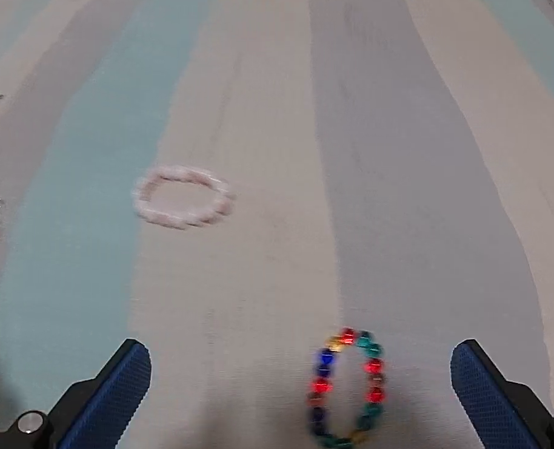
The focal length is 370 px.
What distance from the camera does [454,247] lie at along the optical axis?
25.3 centimetres

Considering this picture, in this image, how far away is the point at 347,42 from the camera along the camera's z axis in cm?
40.6

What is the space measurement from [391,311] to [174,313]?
0.480ft

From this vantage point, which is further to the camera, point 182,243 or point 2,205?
point 2,205

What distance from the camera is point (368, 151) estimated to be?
30.7 centimetres

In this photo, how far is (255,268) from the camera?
25.8cm

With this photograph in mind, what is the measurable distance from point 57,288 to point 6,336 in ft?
0.222

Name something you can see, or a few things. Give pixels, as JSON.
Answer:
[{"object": "pale pink bead bracelet", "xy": [183, 199]}, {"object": "multicoloured bead bracelet", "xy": [347, 390]}]

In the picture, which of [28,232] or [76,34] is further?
[76,34]

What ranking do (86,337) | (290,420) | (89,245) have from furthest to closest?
(89,245) → (86,337) → (290,420)

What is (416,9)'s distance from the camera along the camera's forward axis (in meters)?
0.447

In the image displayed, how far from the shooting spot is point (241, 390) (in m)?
0.216

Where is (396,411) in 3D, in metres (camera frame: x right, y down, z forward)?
(0.072, 0.114, 0.201)

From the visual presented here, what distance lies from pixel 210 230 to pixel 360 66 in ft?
0.808

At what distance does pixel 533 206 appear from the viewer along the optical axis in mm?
265

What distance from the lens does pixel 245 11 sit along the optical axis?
1.537 feet

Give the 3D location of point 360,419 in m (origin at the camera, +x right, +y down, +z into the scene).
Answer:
(0.049, 0.118, 0.200)

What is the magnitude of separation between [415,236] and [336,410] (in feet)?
0.443
